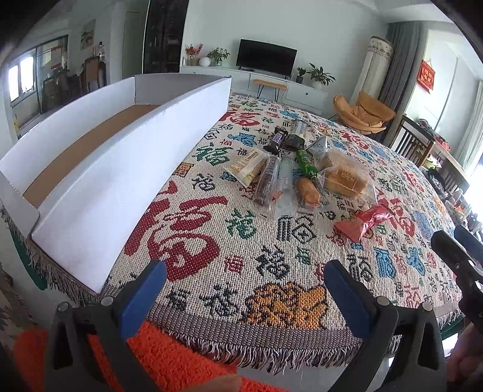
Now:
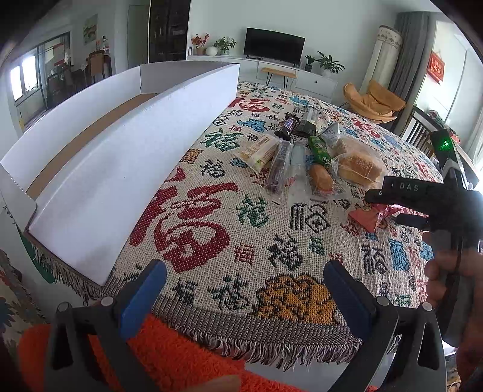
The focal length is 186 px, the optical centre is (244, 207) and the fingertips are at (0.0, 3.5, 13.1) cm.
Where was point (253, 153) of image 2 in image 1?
[242, 167]
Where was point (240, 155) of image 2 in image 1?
[230, 169]
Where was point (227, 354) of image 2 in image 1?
[219, 358]
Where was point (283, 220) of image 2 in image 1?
[271, 232]
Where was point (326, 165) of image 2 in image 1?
[312, 179]
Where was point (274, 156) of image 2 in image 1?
[262, 171]
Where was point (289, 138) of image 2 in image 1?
[277, 152]
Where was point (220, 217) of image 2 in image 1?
[210, 229]
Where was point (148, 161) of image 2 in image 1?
[142, 173]
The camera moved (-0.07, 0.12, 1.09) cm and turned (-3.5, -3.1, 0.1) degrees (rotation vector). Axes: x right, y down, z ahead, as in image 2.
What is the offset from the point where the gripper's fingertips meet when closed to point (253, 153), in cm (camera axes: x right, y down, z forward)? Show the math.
In image 1: (242, 167)
Lens distortion: small
Corrected for the turn = (242, 167) rotated by (3.5, 3.1, -0.1) degrees = (252, 155)
Parallax in y = 155 - 153 = 2 px, too small to triangulate
Estimated depth: about 24.4 cm
Right of the camera: about 1.2 cm
Down from the camera: about -7.4 cm
Offset = (right, down, depth) - fingertips = (1.2, -7.4, 24.4) - (0.0, 3.5, 13.1) = (1.2, -10.9, 11.3) cm
Is that point where the fingertips would close? no
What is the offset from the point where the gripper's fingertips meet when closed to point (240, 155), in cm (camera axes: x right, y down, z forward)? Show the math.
In image 1: (230, 169)
Lens distortion: small
Corrected for the turn = (230, 169) rotated by (3.5, 3.1, -0.1) degrees = (240, 157)
Parallax in y = 157 - 155 = 2 px, too small to triangulate
Estimated depth: about 23.8 cm
Right of the camera: about -0.5 cm
Down from the camera: about -6.9 cm
Offset = (right, down, depth) - fingertips = (-0.5, -6.9, 23.8) - (0.0, 3.5, 13.1) = (-0.5, -10.4, 10.7) cm
Is that point where the fingertips would close? no
